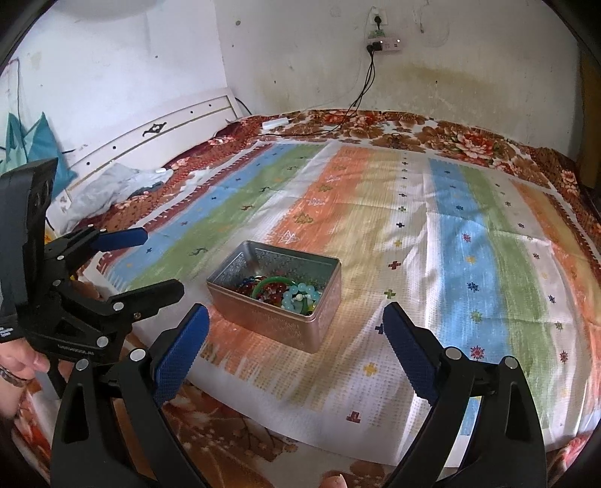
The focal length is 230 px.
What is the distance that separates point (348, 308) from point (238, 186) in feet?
1.557

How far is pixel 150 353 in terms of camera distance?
0.068 m

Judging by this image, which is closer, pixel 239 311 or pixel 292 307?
pixel 239 311

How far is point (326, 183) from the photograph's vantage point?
575 mm

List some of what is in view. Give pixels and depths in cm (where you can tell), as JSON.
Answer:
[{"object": "green bangle", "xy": [272, 282]}, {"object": "blue beads", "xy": [301, 297], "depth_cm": 29.1}, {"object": "white headboard", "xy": [158, 131], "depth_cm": 87.6}]

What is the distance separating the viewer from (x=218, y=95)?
1135 mm

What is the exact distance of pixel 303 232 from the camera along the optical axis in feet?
1.410

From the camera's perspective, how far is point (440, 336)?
22.9 centimetres

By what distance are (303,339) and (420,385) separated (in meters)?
0.169

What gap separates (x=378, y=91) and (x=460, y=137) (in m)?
0.446

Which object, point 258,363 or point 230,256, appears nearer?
point 258,363

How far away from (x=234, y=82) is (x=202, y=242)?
4.258 feet

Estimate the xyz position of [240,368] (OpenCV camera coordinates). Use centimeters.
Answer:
(-6.7, 13.8, 22.9)

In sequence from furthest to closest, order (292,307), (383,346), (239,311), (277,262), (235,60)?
(235,60) > (277,262) > (292,307) > (239,311) > (383,346)

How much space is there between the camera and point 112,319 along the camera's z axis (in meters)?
0.087

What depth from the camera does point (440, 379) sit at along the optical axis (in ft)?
0.199

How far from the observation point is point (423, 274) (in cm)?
31.0

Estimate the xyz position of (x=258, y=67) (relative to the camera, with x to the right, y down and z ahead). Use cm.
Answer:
(-24.5, -105.4, 104.3)
